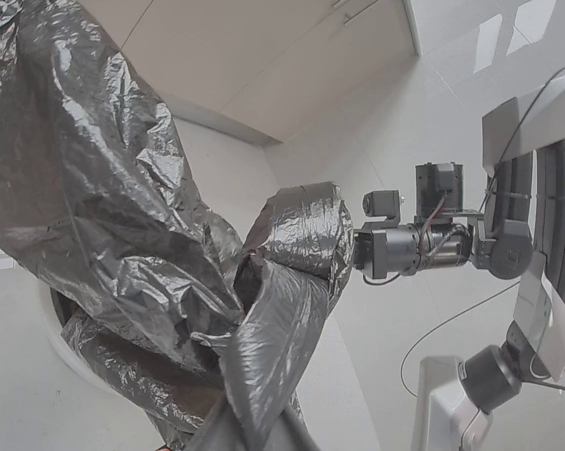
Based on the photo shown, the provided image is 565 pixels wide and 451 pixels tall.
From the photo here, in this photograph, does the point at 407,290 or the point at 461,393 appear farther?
the point at 407,290

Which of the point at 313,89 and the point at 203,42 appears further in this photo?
the point at 313,89

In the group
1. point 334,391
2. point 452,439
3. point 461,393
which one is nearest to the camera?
point 452,439

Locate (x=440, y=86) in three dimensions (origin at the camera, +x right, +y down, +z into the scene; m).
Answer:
(0.570, -0.501, 0.807)

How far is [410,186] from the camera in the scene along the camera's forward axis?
88.1 cm

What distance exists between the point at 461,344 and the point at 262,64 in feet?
3.699

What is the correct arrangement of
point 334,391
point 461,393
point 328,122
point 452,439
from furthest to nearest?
point 328,122
point 334,391
point 461,393
point 452,439

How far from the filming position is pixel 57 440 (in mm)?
204

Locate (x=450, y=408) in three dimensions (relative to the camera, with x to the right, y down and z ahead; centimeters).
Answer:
(22.7, 22.8, 25.6)

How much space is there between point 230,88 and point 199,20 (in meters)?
0.251

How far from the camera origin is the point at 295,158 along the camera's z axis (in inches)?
44.26

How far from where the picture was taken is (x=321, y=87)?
34.83 inches

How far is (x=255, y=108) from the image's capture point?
0.866 m

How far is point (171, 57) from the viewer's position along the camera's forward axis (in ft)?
1.773

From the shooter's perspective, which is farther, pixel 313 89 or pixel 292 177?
pixel 292 177

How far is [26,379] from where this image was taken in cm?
21.7

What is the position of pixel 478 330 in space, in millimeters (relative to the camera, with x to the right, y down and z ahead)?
(701, 345, 751)

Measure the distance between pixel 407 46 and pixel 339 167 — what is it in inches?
20.72

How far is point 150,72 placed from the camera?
0.548m

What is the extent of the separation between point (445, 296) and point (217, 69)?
3.347 ft

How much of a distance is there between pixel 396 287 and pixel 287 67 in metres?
0.832

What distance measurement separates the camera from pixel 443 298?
82.4 cm

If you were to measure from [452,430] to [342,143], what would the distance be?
3.176 feet
